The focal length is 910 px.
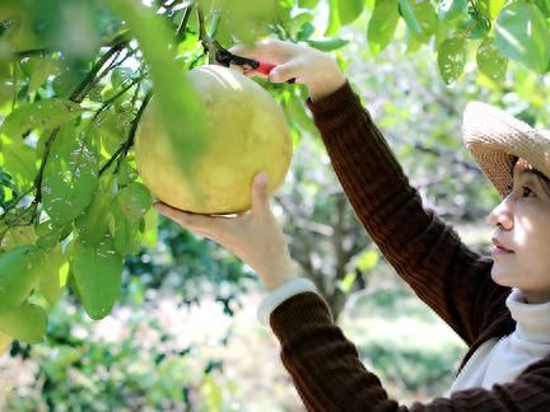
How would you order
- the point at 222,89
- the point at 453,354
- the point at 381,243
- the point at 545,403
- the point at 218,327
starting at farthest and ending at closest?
the point at 453,354, the point at 218,327, the point at 381,243, the point at 545,403, the point at 222,89

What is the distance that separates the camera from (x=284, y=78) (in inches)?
52.3

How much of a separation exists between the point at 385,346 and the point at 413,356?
0.26m

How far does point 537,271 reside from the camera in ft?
4.24

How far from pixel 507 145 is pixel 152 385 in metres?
2.60

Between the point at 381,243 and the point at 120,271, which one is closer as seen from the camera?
the point at 120,271

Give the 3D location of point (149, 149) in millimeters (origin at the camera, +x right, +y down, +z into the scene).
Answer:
(-139, -63, 1015)

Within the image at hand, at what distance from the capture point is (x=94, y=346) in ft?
10.7

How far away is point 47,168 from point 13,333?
0.83ft

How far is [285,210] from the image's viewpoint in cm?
544

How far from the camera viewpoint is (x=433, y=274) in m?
1.61

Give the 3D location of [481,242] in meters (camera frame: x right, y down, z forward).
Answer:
(1.42, 0.25, 6.25)

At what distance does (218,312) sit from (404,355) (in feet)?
7.86

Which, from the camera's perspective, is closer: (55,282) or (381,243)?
(55,282)

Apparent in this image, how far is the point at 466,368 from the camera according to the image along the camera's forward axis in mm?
1478

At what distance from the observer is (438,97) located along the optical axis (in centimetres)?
467

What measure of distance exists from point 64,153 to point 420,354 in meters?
7.03

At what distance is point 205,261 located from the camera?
11.4 feet

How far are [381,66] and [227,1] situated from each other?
4.40 m

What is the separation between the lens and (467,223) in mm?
5936

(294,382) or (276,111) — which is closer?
(276,111)

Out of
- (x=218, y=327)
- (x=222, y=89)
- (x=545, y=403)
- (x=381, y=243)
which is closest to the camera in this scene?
(x=222, y=89)

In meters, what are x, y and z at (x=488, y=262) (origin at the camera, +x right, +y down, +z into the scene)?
(0.38, 0.10, 1.61)
